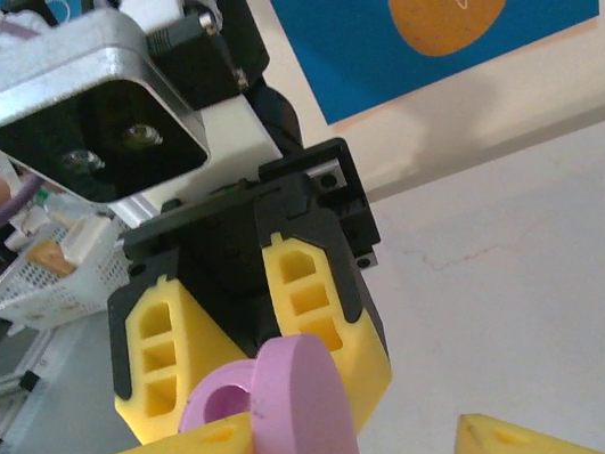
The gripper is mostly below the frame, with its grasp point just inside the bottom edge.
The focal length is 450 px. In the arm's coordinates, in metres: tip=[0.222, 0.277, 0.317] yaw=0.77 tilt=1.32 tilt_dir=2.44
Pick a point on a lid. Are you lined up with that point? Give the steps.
Lid: pixel (305, 446)
Going straight down, the gripper lands: below the image
Gap right in the image ≈ -0.006 m
Gap up in the image ≈ -0.008 m (measured in the arm's xy plane; from this camera angle, the point appears above the landing spot)
Image right, in the arm's axes = (cos(yaw), sin(yaw)) = (cos(0.77), sin(0.77)) = (0.718, 0.696)
Image up, in the arm's axes = (-sin(yaw), cos(yaw)) = (-0.696, 0.718)
Move = gap right · image right + gap up · image up = -0.006 · (0.718, 0.696) + (-0.008) · (-0.696, 0.718) = (0.001, -0.010) m
New position = tip + move = (0.222, 0.277) + (0.001, -0.010) = (0.223, 0.267) m
Length of the move = √(0.001² + (-0.010)²) = 0.010 m
Lined up (within 0.02 m)? 0.010 < 0.02, so yes
